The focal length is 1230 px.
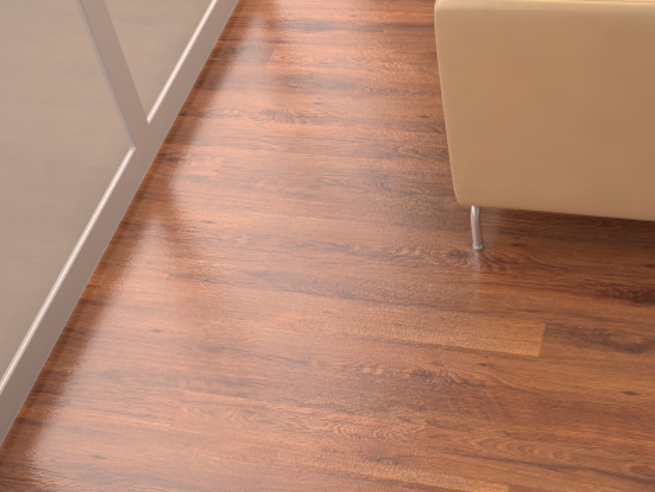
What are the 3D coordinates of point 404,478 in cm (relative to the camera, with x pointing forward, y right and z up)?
(280, 17, -53)

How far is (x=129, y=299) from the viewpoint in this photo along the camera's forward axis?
333cm

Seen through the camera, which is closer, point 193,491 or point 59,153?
point 193,491

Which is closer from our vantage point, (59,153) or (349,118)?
(59,153)

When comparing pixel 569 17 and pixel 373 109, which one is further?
pixel 373 109

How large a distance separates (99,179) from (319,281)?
0.68m

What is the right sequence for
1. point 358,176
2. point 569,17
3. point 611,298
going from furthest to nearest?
point 358,176 > point 611,298 > point 569,17

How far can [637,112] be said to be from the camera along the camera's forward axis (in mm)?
2749

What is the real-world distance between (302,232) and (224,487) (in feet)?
2.69

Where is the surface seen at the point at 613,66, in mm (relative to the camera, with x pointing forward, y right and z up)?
(2676, 616, 386)

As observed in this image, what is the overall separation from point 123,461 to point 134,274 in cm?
62

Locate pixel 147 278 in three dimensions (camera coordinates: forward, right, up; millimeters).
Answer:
(3371, -495, -90)

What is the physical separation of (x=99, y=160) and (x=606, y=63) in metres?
1.43

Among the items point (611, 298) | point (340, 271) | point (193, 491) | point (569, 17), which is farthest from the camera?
point (340, 271)

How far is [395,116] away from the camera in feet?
12.0

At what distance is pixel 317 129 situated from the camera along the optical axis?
3.68 metres

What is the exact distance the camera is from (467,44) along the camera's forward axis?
2744 mm

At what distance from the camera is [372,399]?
117 inches

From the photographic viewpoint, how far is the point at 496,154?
2.96 metres

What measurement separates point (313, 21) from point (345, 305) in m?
1.25

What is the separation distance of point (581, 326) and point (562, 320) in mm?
50

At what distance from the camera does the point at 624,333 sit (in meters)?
2.98

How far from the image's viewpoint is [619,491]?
8.81 ft
